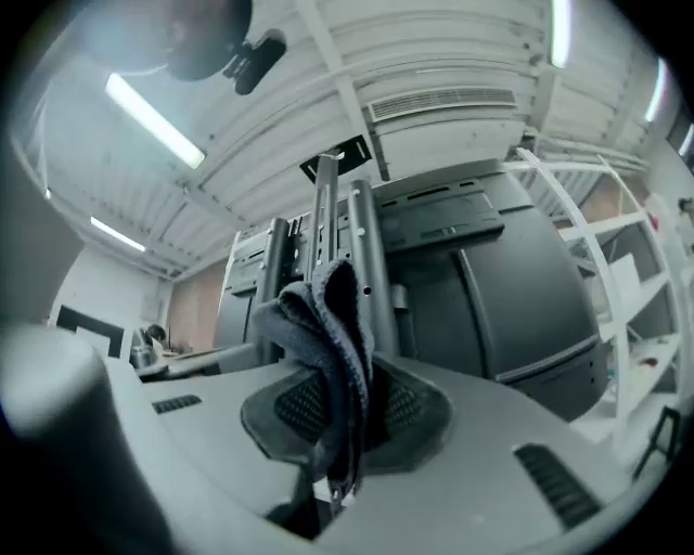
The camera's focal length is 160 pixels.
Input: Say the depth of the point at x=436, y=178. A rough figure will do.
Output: It's about 42 centimetres away.
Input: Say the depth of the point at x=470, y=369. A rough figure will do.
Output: It's about 21 centimetres away.
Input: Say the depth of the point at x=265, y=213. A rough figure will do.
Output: It's about 213 centimetres away.
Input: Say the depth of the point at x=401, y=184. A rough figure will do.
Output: It's about 47 centimetres away.
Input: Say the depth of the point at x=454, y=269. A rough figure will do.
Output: It's about 28 centimetres away.
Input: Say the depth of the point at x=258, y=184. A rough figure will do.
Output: It's about 170 centimetres away.
